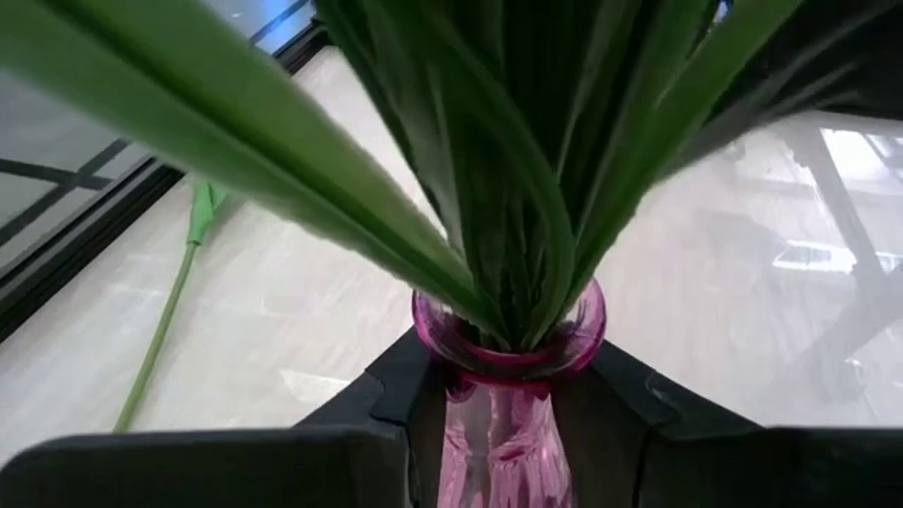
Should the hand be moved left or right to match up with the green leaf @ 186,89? left
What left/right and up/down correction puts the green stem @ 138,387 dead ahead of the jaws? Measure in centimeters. left by 15.0 and down by 6.6
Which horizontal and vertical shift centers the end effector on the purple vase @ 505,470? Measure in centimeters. right by 0.2 and down by 2.9
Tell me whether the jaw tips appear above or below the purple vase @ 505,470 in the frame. above
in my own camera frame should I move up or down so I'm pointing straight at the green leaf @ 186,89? up
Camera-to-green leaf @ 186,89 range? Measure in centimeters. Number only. 4.6
